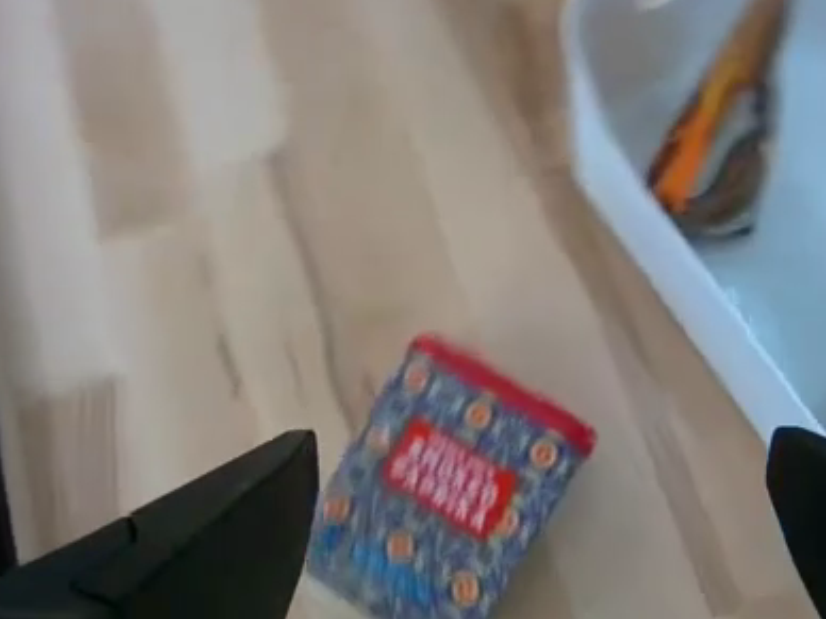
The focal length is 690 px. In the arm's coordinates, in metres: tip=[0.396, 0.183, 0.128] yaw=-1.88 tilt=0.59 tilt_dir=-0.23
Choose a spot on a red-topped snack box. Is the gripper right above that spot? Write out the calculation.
Red-topped snack box: at (443, 494)
Going straight down, the gripper lands at: (538, 476)
Gap right in the image ≈ -0.028 m
Gap up in the image ≈ -0.005 m
Image right, in the arm's axes = (cos(yaw), sin(yaw)) = (cos(-1.88), sin(-1.88)) = (-0.304, -0.953)
Image up, in the arm's axes = (-sin(yaw), cos(yaw)) = (0.953, -0.304)
Move = gap right × image right + gap up × image up = -0.028 × (-0.304, -0.953) + (-0.005) × (0.953, -0.304) = (0.004, 0.028) m
Target = tip + move = (0.396, 0.183) + (0.004, 0.028) = (0.400, 0.211) m
Distance to move = √(0.004² + 0.028²) = 0.028 m
Lined up (within 0.02 m)? 0.028 ≥ 0.02, so no
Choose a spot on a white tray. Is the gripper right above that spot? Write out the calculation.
White tray: at (690, 286)
Going straight down, the gripper lands at: (538, 476)
Gap right in the image ≈ 0.049 m
Gap up in the image ≈ 0.059 m
Image right, in the arm's axes = (cos(yaw), sin(yaw)) = (cos(-1.88), sin(-1.88)) = (-0.304, -0.953)
Image up, in the arm's axes = (-sin(yaw), cos(yaw)) = (0.953, -0.304)
Move = gap right × image right + gap up × image up = 0.049 × (-0.304, -0.953) + 0.059 × (0.953, -0.304) = (0.041, -0.065) m
Target = tip + move = (0.396, 0.183) + (0.041, -0.065) = (0.437, 0.118) m
Distance to move = √(0.041² + (-0.065)²) = 0.077 m
Lined up (within 0.02 m)? 0.077 ≥ 0.02, so no
